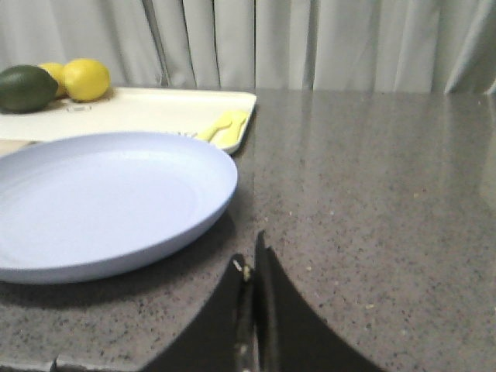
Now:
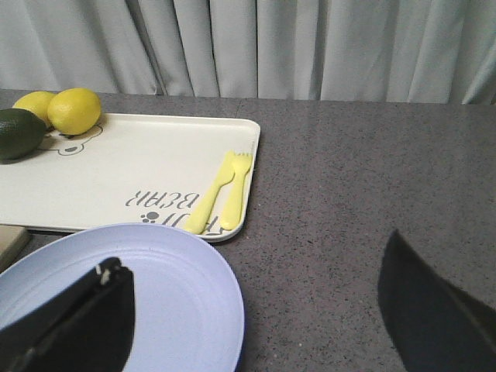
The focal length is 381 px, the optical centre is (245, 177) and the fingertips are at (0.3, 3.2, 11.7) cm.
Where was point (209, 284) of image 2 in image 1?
[205, 169]
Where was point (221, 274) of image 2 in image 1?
[217, 159]
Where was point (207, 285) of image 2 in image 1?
[203, 170]
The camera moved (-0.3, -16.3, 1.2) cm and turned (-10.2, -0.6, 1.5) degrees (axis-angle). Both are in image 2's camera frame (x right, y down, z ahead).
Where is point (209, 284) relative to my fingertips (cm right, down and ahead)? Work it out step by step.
Same point in image 1: (205, 169)
Lens distortion: small
With the camera's turn undone = (205, 169) rotated by (10.2, 0.6, -1.5) degrees = (207, 101)
Parallax in y = 101 - 284 = -183 px
Pixels from centre = 101 - 177 = -76 px
Depth = (focal length · move down - pixels from centre · move ahead) / parallax = (381 · (-16.3) - (-76) · 1.2) / (-183) = (-6210.3 - (-91.2)) / (-183) = -6119.1 / (-183) = 33.4 cm
Right of the camera = (x - centre x) · depth / focal length = (209 - 245) · 33.4 / 381 = -3.2 cm
Down from the camera = (y - centre y) · depth / focal length = (284 - 177) · 33.4 / 381 = 9.4 cm
Offset = (right, down, depth) - fingertips = (-3.2, 9.4, 33.4) - (0.3, 3.2, 11.7) = (-3.5, 6.2, 21.7) cm
Is that point where the fingertips would close? no
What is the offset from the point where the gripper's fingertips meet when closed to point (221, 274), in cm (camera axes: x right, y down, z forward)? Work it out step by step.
Same point in image 1: (217, 159)
Lens distortion: small
With the camera's turn undone = (217, 159) rotated by (10.2, 0.6, -1.5) degrees = (219, 90)
Parallax in y = 90 - 274 = -184 px
Pixels from centre = 90 - 177 = -87 px
Depth = (focal length · move down - pixels from centre · move ahead) / parallax = (381 · (-16.3) - (-87) · 1.2) / (-184) = (-6210.3 - (-104.4)) / (-184) = -6105.9 / (-184) = 33.2 cm
Right of the camera = (x - centre x) · depth / focal length = (221 - 245) · 33.2 / 381 = -2.1 cm
Down from the camera = (y - centre y) · depth / focal length = (274 - 177) · 33.2 / 381 = 8.5 cm
Offset = (right, down, depth) - fingertips = (-2.1, 8.5, 33.2) - (0.3, 3.2, 11.7) = (-2.4, 5.3, 21.5) cm
Is that point where the fingertips would close? no
